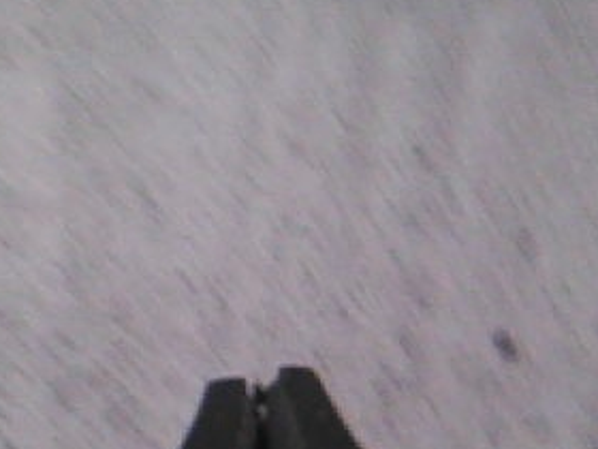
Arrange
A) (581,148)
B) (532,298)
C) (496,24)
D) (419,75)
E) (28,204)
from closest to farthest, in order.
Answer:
(532,298), (28,204), (581,148), (419,75), (496,24)

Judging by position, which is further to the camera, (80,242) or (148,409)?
(80,242)

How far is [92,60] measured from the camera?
29.6cm

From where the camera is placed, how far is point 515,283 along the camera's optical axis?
22.0 cm

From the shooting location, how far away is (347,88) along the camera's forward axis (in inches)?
11.28

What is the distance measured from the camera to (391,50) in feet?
1.004

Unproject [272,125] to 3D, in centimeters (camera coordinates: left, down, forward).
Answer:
(0.7, -2.6, 27.0)

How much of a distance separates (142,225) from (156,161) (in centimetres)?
2.6

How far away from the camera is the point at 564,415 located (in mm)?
190

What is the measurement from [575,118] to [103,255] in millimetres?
131

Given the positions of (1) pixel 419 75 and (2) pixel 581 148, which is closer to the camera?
(2) pixel 581 148

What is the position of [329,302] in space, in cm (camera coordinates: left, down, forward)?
(-0.6, 1.6, 21.3)

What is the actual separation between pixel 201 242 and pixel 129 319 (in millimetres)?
28

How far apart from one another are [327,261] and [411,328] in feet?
0.085

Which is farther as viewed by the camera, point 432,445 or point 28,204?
point 28,204

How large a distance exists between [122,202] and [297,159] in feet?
0.148

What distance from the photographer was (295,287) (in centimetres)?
21.8

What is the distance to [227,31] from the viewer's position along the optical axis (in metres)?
0.314

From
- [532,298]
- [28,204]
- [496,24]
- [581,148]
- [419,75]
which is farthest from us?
[496,24]

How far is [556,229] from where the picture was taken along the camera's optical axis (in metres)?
0.236

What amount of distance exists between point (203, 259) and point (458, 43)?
12.5cm

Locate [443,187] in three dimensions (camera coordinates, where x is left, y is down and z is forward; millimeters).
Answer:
(-34, -9, 249)

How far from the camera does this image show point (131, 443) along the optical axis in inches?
7.17
